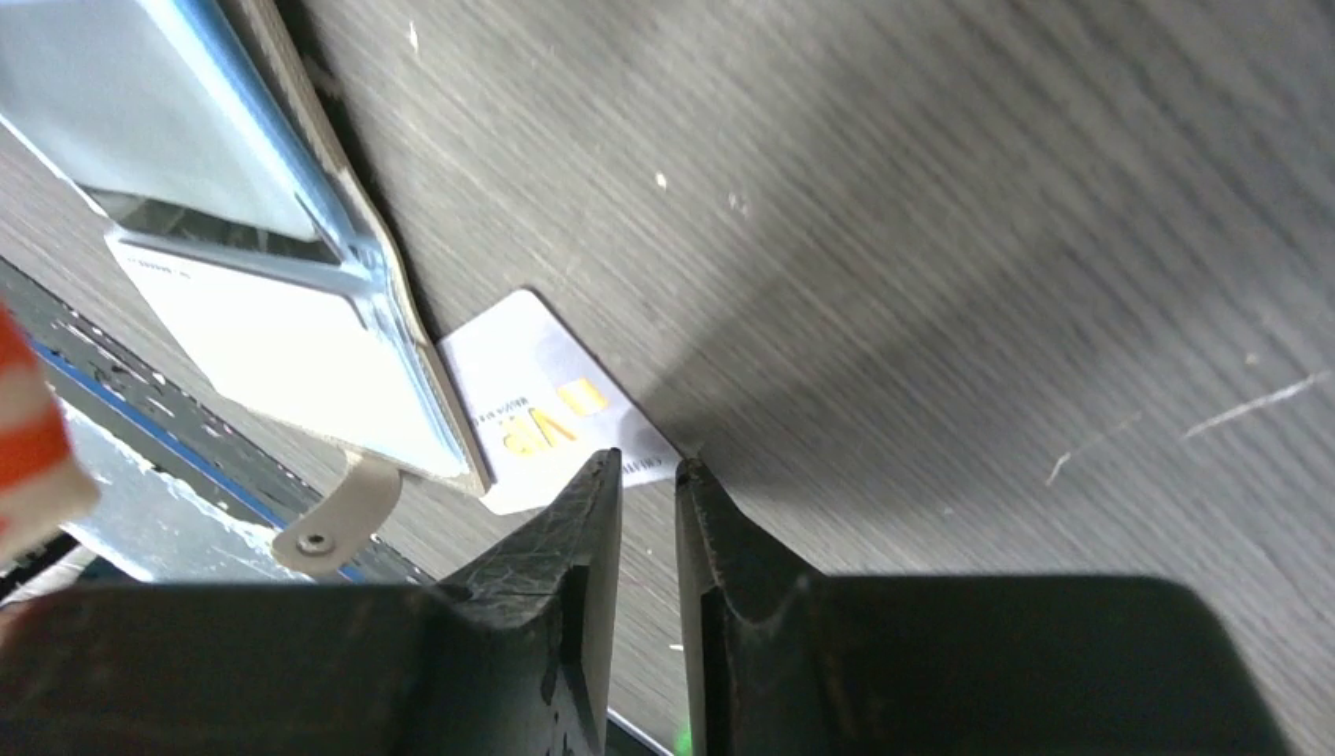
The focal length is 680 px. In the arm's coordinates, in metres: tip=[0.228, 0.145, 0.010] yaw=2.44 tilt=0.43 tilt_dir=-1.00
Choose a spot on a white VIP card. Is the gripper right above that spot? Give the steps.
White VIP card: at (548, 410)
Spot straight below the gripper: (654, 453)
Error right in the image ≈ -0.027 m
Error up in the image ≈ 0.002 m
Image right, in the arm's axes = (cos(yaw), sin(yaw)) = (cos(2.44), sin(2.44)) = (-0.764, 0.645)
Image up, in the arm's axes = (-sin(yaw), cos(yaw)) = (-0.645, -0.764)
Move = error right · image right + error up · image up = -0.027 · (-0.764, 0.645) + 0.002 · (-0.645, -0.764) = (0.019, -0.019) m
New position = tip + move = (0.228, 0.145) + (0.019, -0.019) = (0.247, 0.126) m
Distance to move = √(0.019² + (-0.019)²) = 0.027 m
Lined up (within 0.02 m)? 0.027 ≥ 0.02, so no
